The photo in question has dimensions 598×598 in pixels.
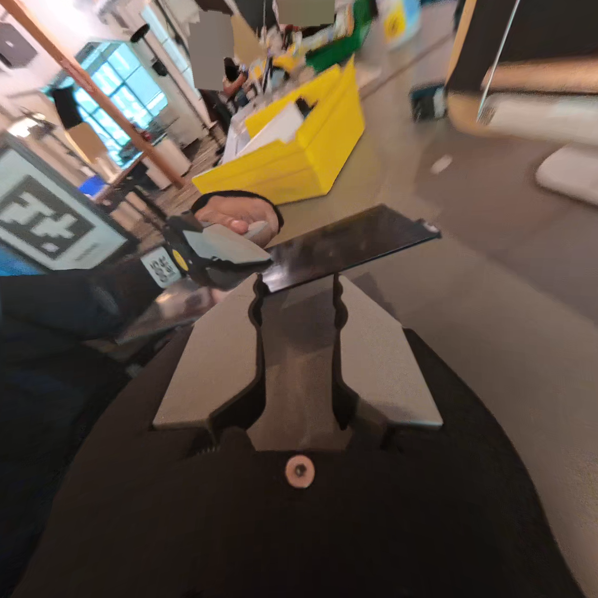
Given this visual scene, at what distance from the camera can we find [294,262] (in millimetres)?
164

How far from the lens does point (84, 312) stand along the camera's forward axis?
40.6 cm

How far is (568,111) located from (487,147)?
7.31 inches

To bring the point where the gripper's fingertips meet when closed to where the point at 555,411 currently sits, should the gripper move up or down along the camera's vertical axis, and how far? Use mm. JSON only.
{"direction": "down", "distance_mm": 76}

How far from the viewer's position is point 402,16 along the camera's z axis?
23.57 inches

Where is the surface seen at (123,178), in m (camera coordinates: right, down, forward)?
(-1.536, -1.049, 2.192)

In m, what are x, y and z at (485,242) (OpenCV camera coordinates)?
(0.161, -0.049, 0.217)

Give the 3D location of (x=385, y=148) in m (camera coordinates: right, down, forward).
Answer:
(0.136, -0.238, 0.396)

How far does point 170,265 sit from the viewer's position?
27.8cm

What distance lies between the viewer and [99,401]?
38.3 cm

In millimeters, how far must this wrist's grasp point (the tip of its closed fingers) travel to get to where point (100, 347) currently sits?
540

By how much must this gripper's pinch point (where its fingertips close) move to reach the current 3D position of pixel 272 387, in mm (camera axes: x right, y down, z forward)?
(-24, 99, 87)

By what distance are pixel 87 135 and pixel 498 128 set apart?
2.67 meters

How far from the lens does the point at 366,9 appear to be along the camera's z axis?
912 millimetres

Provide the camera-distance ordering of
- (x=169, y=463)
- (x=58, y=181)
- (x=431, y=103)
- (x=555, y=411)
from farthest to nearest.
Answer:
(x=58, y=181) > (x=431, y=103) > (x=555, y=411) > (x=169, y=463)

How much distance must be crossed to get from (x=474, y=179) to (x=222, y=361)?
1.039ft

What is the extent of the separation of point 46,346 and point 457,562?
1.676ft

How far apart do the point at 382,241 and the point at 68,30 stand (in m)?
6.97

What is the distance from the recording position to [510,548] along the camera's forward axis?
41 millimetres

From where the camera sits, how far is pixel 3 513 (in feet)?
0.82

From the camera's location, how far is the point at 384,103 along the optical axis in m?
0.49

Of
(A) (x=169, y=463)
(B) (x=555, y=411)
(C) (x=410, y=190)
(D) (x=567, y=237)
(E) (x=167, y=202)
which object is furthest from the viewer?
(E) (x=167, y=202)

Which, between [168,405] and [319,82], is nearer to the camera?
[168,405]

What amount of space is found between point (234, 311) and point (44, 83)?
7.64 meters

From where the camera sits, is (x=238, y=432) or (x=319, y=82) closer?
(x=238, y=432)

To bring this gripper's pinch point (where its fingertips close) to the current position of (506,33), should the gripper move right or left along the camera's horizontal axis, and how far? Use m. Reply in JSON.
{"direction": "right", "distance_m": 0.134}

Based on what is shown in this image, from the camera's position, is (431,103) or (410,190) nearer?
(410,190)
